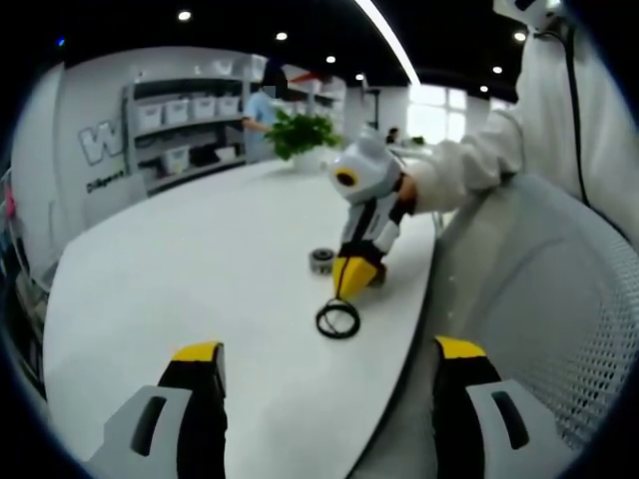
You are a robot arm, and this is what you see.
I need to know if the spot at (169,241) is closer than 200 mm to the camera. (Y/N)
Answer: N
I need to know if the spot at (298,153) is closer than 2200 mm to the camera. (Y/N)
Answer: Y
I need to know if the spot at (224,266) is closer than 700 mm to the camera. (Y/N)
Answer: Y
